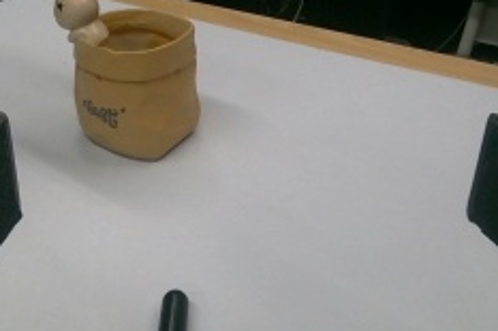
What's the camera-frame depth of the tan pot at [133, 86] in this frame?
Depth: 27.0 centimeters.
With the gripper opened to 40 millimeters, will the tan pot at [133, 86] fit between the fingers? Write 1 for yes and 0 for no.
0
